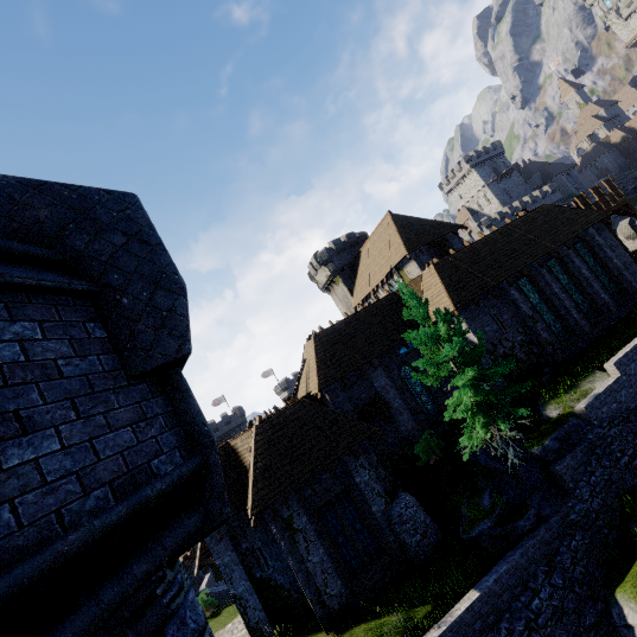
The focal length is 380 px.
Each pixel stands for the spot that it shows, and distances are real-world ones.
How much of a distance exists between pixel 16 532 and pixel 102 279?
6.65ft

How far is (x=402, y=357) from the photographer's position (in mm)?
24778

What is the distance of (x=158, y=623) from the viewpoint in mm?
2391

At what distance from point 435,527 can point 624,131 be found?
95452 millimetres

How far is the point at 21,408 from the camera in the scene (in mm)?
2184

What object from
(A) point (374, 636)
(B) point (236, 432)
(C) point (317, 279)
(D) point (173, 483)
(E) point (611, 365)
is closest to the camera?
(D) point (173, 483)

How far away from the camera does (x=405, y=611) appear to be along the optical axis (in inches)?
624

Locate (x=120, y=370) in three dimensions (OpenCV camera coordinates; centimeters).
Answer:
(-160, 41, 304)

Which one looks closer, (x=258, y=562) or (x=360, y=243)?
(x=258, y=562)

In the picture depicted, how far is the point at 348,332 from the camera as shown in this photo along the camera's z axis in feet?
83.3

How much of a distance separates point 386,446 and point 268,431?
7403 mm

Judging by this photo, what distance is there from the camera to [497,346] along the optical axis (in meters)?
23.1

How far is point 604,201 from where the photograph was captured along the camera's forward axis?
31.6 metres

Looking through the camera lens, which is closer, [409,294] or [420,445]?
[409,294]

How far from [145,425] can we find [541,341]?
25644 millimetres

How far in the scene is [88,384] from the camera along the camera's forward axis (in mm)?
2690

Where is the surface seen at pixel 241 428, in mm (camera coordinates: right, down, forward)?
(-13716, 19367, 68080)

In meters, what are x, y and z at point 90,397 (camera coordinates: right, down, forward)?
(-1.60, 0.55, 2.65)

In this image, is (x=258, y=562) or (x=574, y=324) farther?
(x=574, y=324)

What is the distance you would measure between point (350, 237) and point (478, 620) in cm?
4145

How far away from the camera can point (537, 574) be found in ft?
49.6

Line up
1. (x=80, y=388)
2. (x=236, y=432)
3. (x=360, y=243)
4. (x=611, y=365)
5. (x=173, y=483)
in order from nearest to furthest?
(x=80, y=388) → (x=173, y=483) → (x=611, y=365) → (x=360, y=243) → (x=236, y=432)

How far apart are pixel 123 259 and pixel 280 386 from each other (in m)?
71.7
